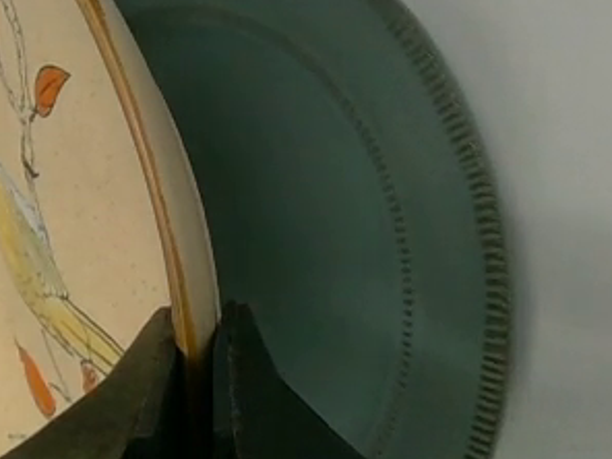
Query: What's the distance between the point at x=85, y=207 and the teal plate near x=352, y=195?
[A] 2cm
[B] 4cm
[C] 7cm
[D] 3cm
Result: [C] 7cm
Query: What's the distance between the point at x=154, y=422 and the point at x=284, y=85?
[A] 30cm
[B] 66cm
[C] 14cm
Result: [C] 14cm
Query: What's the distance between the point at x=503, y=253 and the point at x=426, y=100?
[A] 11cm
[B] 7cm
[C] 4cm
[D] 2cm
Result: [C] 4cm
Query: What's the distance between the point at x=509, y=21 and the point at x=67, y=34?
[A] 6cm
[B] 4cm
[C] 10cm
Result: [C] 10cm
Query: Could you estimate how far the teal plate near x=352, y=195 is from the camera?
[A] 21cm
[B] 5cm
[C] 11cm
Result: [A] 21cm
